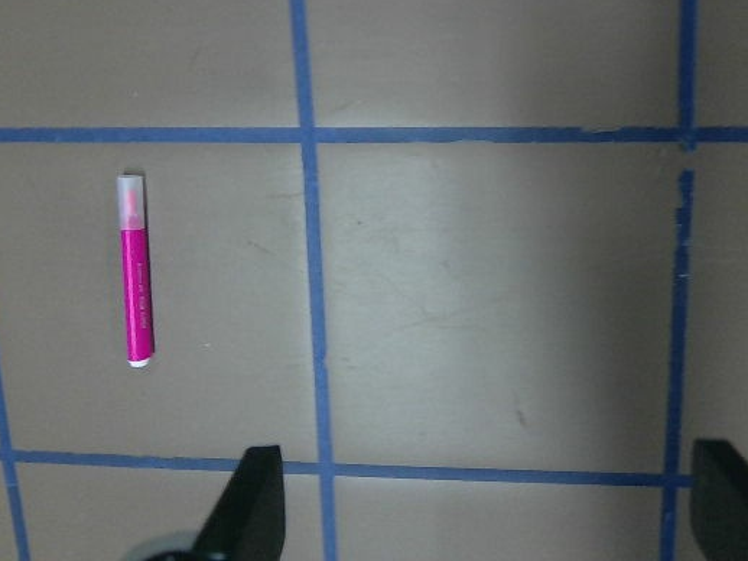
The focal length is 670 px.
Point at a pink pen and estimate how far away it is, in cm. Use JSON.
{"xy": [130, 188], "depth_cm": 44.5}
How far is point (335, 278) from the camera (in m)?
0.455
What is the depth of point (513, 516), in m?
0.480
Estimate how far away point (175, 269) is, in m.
0.462
